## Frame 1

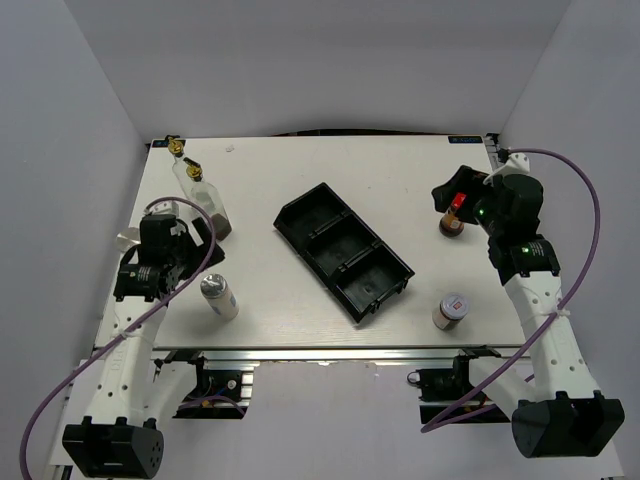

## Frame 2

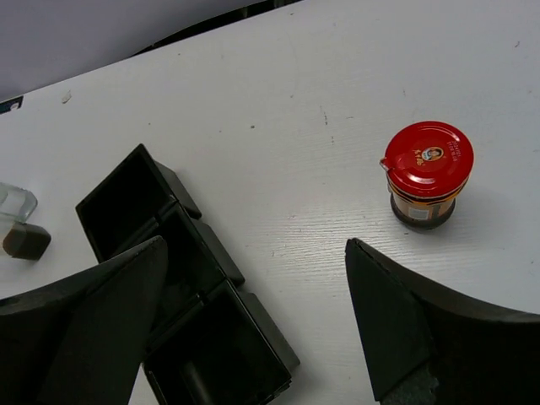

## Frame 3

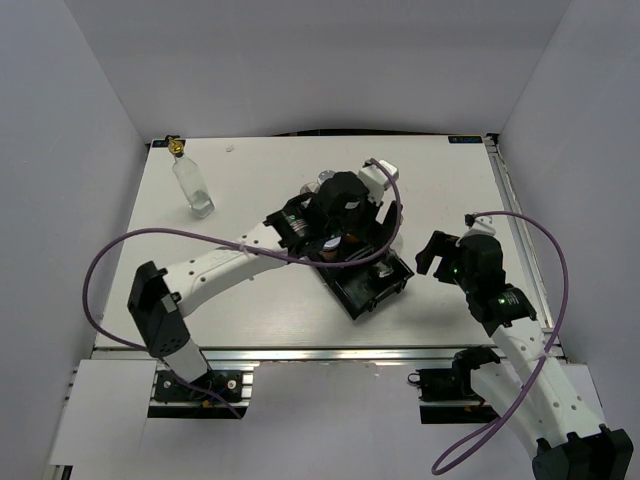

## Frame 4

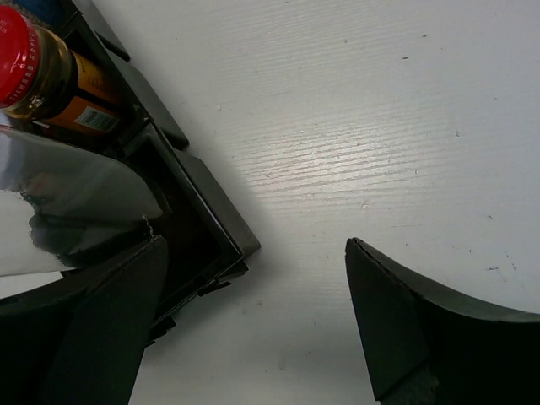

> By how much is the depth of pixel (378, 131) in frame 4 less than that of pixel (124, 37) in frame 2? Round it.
38 cm.
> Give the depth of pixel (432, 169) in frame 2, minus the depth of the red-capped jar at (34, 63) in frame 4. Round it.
5 cm.
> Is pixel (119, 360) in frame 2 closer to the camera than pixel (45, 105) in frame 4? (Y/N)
Y.
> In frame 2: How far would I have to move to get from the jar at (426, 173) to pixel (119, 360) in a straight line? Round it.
Around 24 cm.
